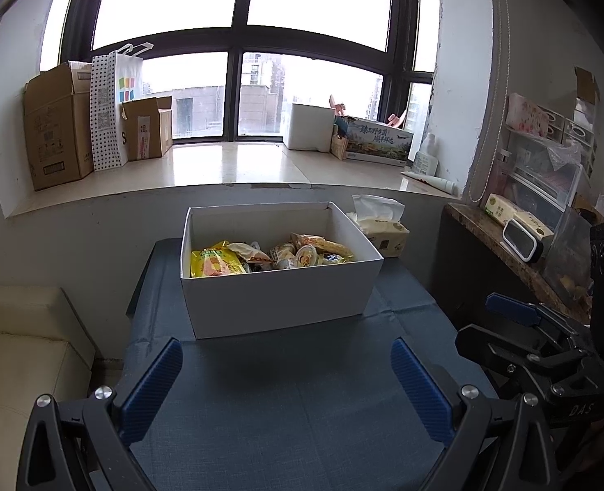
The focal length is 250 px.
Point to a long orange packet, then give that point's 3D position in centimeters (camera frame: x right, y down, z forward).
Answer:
(322, 243), at (3.4, -0.3, 42.2)

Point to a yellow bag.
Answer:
(215, 264)

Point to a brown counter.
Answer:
(511, 252)

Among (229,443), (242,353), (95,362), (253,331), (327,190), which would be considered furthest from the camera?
(95,362)

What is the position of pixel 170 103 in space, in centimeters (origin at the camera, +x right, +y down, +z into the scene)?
(-50.7, -57.6, 79.0)

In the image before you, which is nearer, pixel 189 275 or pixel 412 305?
pixel 189 275

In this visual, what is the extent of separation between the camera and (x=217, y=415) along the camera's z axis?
0.804ft

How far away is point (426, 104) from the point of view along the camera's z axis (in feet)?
2.838

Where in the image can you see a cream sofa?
(14, 350)

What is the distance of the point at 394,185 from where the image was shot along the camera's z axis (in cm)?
69.2

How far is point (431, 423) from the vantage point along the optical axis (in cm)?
6.2

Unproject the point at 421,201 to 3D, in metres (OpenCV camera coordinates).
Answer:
(0.362, -0.136, 0.699)

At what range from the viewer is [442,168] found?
80.8 cm

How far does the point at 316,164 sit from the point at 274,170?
0.169m

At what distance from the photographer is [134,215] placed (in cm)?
49.1

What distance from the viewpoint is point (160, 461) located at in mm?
173

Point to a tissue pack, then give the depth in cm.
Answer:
(384, 231), 54.3 cm

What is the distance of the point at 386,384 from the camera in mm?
311

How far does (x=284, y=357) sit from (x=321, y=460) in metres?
0.158

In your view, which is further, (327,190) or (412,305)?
(327,190)

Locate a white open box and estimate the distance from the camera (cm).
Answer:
[281, 299], 33.9 cm

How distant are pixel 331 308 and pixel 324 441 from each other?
0.667 feet

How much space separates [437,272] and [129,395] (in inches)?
41.27
